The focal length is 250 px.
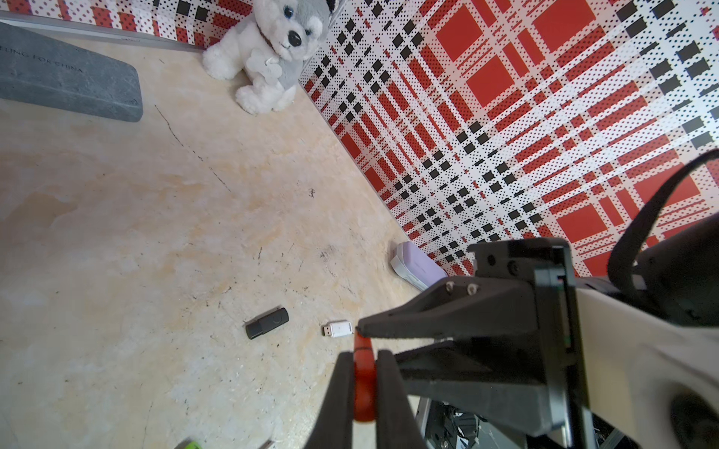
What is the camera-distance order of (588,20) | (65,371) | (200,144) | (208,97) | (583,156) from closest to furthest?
1. (65,371)
2. (200,144)
3. (208,97)
4. (588,20)
5. (583,156)

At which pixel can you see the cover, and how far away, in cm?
[365,388], 8.1 cm

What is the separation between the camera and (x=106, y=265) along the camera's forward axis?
0.247 metres

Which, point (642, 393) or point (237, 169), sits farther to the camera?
point (237, 169)

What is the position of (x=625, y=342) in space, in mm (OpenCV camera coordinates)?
(103, 44, 98)

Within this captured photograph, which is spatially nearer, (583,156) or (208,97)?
(208,97)

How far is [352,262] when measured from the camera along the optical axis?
489mm

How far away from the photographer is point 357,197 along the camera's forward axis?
60.0 cm

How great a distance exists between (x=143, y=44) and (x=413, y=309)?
525 millimetres

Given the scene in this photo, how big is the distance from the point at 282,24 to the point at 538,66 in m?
0.485

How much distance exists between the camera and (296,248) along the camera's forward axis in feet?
1.357

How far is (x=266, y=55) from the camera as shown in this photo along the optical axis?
415 mm

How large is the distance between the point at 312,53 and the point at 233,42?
0.441ft

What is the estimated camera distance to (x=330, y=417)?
0.209ft

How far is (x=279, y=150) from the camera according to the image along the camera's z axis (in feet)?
1.589

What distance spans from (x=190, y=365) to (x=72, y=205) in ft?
0.620

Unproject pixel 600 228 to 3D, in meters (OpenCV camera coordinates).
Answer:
(0.525, 0.014, 0.559)

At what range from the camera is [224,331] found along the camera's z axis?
0.292 metres
